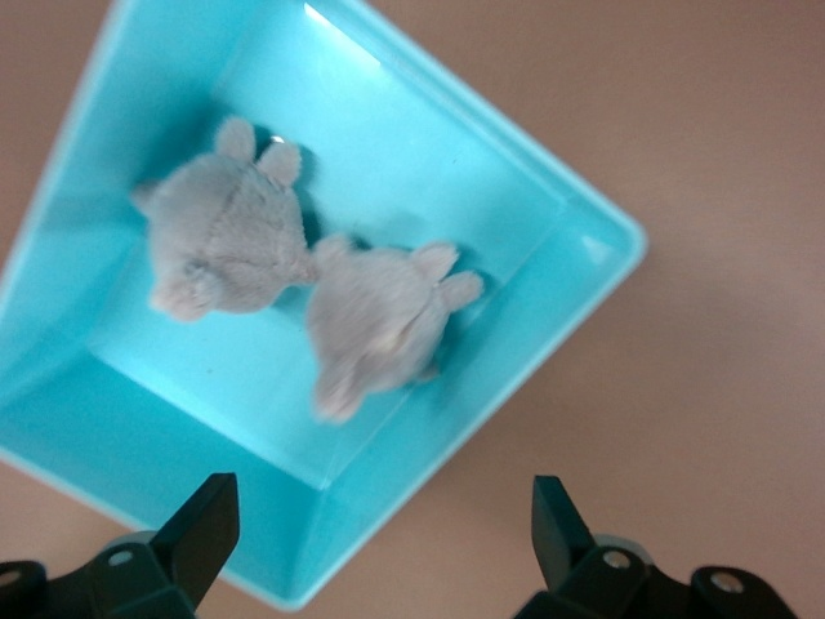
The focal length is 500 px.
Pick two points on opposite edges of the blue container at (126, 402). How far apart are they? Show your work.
Physical size ~ 24.4 cm
Edges: (62, 132), (456, 450)
Size in pixels = sqrt((456 - 62)**2 + (450 - 132)**2) = 506 px
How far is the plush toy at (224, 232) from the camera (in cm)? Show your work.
Physical size ~ 9.1 cm
Edges: (212, 153), (237, 312)
Size in pixels = sqrt((237 - 212)**2 + (312 - 153)**2) = 161 px
Distance from the camera = focal length * physical size / size in pixels = 500 * 9.1 / 161 = 28.3 cm
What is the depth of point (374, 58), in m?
0.289
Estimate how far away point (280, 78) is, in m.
0.296
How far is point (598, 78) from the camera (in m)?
0.287
